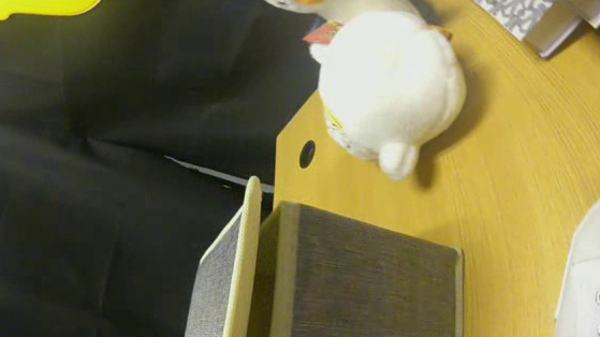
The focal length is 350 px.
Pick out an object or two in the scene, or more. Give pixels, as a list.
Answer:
- box lid [231,293]

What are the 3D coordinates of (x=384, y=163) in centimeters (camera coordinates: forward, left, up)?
(33.2, -8.1, 0.9)

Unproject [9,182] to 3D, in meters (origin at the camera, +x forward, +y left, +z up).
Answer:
(0.775, 0.822, 0.014)

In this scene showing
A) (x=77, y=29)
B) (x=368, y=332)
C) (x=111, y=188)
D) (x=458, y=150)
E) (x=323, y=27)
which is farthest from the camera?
(x=111, y=188)

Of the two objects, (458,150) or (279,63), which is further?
(279,63)

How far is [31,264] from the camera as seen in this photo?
0.68 m

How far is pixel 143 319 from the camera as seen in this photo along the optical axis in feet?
2.46

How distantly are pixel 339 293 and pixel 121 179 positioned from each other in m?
0.94

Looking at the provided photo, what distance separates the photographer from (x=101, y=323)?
689 mm

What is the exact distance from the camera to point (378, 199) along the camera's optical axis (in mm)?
421

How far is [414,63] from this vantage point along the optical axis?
0.28m

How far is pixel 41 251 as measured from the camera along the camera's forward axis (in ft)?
2.35

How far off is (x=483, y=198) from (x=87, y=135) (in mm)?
1052

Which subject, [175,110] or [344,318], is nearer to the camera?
[344,318]

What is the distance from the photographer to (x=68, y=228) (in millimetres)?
791

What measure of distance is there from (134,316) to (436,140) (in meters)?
0.82

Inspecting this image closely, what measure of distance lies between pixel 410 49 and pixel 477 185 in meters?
0.14

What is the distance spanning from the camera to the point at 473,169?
29.7cm
